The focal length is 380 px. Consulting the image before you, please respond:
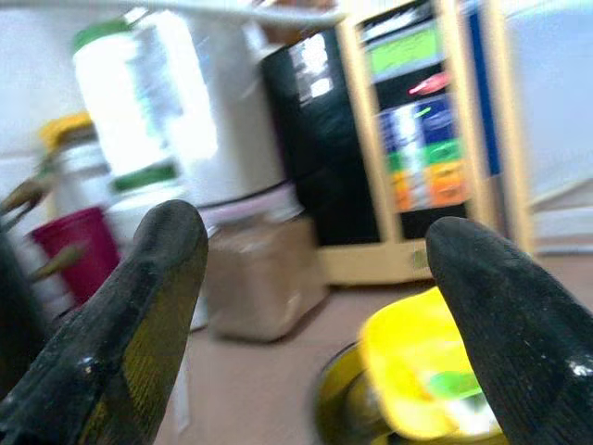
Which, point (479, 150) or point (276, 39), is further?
point (276, 39)

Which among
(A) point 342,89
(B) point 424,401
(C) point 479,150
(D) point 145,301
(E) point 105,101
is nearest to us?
(D) point 145,301

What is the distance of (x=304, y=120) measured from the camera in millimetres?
406

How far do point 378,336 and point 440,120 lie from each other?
211mm

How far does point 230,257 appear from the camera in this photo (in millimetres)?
362

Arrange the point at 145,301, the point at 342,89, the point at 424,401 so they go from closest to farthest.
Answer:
the point at 145,301
the point at 424,401
the point at 342,89

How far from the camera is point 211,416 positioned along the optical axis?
11.42 inches

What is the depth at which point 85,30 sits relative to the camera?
15.93 inches

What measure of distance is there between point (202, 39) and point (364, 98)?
16.8 centimetres

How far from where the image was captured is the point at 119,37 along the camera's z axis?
1.280 feet

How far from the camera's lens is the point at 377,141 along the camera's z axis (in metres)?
0.37

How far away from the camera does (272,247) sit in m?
0.36

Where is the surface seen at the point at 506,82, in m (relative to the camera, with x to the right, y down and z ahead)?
(0.178, -0.118, 0.317)

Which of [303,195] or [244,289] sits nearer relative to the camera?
[244,289]

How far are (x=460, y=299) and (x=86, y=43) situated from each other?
18.45 inches

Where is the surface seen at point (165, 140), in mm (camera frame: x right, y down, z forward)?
(-153, -91, 424)

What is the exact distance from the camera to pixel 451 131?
0.34 meters

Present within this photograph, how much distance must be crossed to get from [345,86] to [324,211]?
0.442 feet

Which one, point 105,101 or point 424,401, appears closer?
point 424,401

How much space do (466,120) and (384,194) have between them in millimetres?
101

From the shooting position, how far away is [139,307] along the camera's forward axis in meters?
0.06

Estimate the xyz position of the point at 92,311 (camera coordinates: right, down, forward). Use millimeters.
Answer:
(-35, 15, 62)

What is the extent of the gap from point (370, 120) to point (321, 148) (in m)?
0.06
